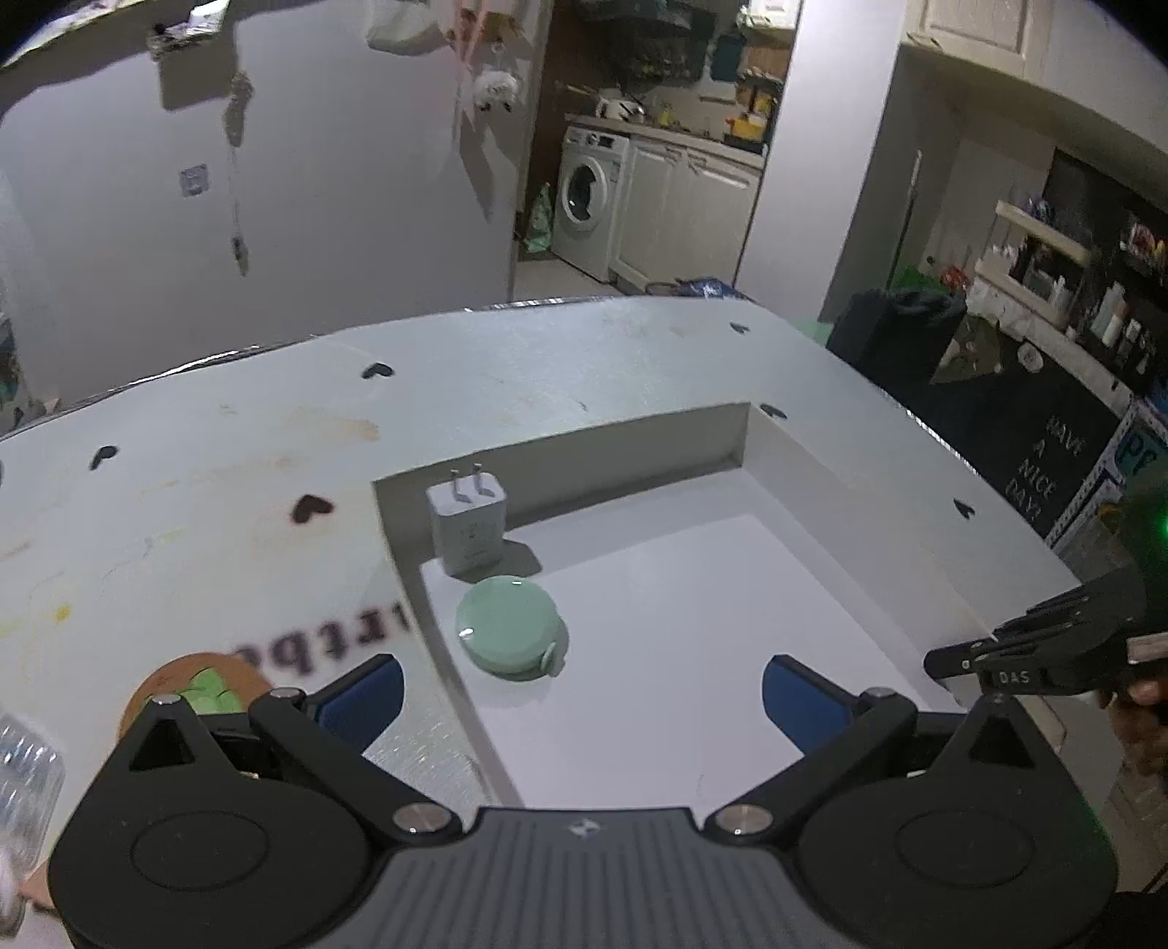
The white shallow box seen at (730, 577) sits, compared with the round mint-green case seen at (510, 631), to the right in the photo.
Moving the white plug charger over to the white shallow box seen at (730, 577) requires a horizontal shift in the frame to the right.
